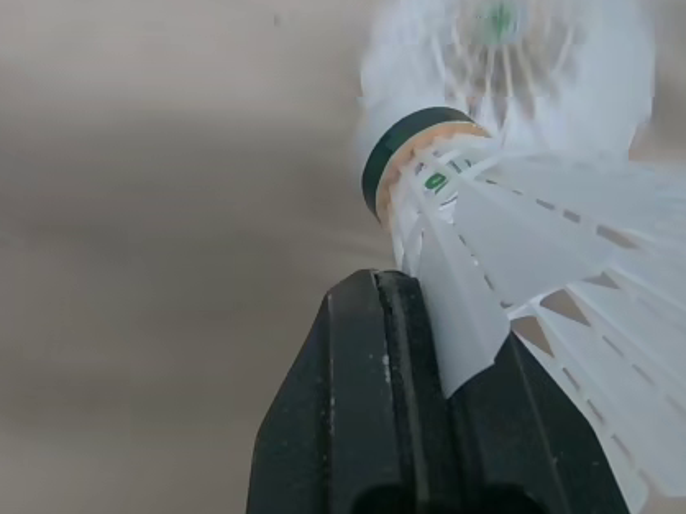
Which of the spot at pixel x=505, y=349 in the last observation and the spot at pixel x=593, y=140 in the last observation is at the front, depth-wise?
spot at pixel x=505, y=349 in the last observation
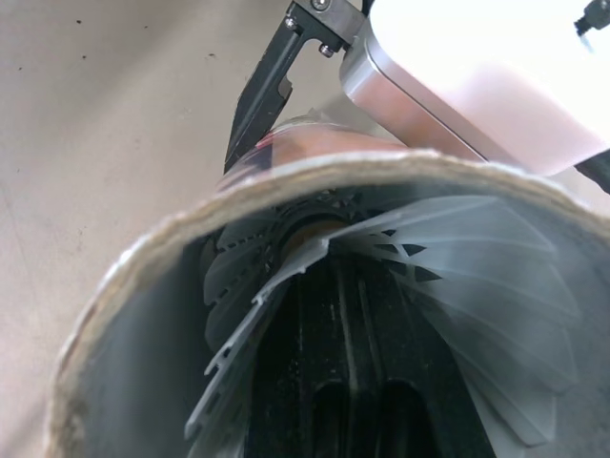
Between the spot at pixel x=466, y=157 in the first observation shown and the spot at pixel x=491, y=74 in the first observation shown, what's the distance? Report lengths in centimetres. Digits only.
5.7
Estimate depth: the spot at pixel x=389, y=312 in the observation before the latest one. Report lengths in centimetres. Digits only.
7.7
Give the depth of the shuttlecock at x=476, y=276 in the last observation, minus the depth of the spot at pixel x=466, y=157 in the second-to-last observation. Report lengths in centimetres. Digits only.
-3.0
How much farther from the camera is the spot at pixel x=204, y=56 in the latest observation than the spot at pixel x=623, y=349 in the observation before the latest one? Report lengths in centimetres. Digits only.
7.1
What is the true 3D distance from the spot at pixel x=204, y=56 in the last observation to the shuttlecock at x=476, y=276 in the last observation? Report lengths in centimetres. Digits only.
15.4
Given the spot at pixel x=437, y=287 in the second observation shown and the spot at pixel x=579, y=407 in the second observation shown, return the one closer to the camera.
spot at pixel x=579, y=407 in the second observation shown
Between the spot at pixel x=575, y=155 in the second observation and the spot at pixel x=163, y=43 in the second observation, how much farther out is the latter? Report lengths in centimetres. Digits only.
9.8
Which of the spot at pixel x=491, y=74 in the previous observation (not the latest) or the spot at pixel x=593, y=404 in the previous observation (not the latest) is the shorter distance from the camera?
spot at pixel x=593, y=404 in the previous observation (not the latest)
